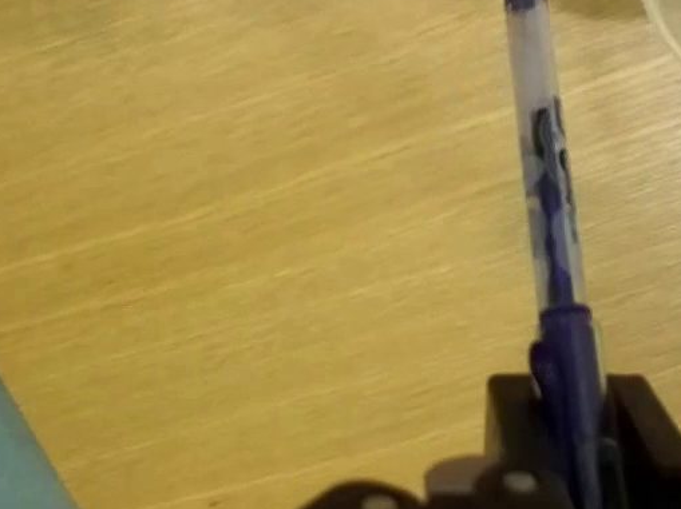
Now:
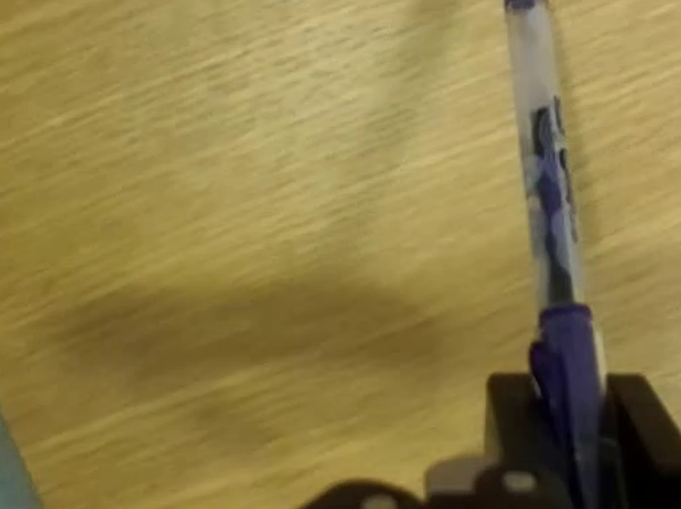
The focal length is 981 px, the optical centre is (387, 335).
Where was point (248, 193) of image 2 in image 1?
[79, 130]
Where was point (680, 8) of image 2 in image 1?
[348, 29]
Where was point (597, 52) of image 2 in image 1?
[298, 54]
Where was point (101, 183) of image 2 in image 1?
out of view
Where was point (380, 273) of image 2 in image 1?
[168, 184]
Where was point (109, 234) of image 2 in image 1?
out of view
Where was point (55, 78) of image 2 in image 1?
out of view
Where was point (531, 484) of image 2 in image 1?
on the gripper
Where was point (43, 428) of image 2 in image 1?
out of view
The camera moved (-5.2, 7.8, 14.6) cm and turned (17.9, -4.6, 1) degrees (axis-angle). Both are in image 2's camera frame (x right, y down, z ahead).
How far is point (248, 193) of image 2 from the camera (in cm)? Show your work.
Same point in image 1: (79, 130)
Lens distortion: small
With the camera's turn undone = (79, 130) rotated by (-17.9, 4.6, -1) degrees = (167, 446)
Parallax in y = 446 − 193 = 253 px
Pixels from centre = 446 − 335 = 111 px
Depth = (focal length × move down − pixels from centre × move ahead) / parallax = (981 × 7.8 − 111 × 14.6) / 253 = (7651.8 − 1620.6) / 253 = 6031.2 / 253 = 23.8 cm
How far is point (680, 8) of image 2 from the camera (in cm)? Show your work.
Same point in image 1: (348, 29)
Lens distortion: small
With the camera's turn undone = (348, 29) rotated by (-17.9, 4.6, -1) degrees = (425, 345)
Parallax in y = 345 − 8 = 337 px
Pixels from centre = 345 − 335 = 10 px
Depth = (focal length × move down − pixels from centre × move ahead) / parallax = (981 × 7.8 − 10 × 14.6) / 337 = (7651.8 − 146) / 337 = 7505.8 / 337 = 22.3 cm
